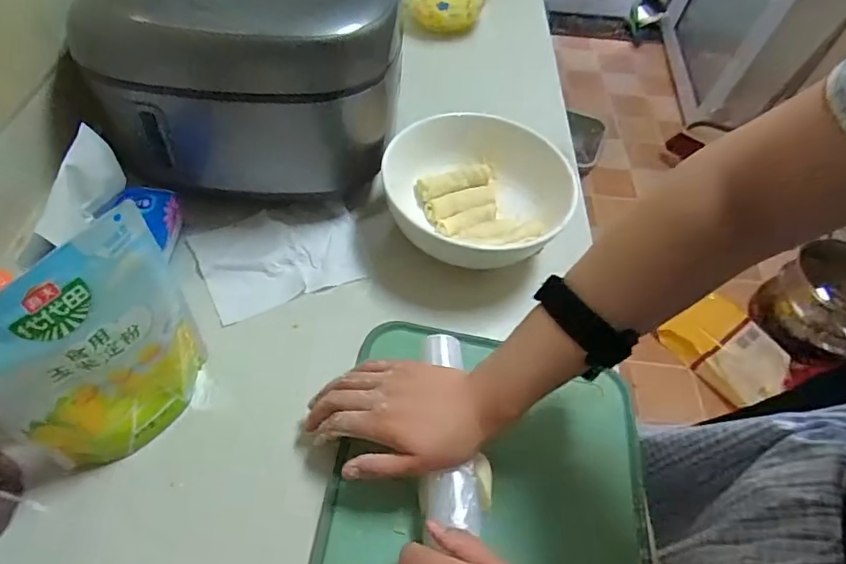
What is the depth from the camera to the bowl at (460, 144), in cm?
58.5
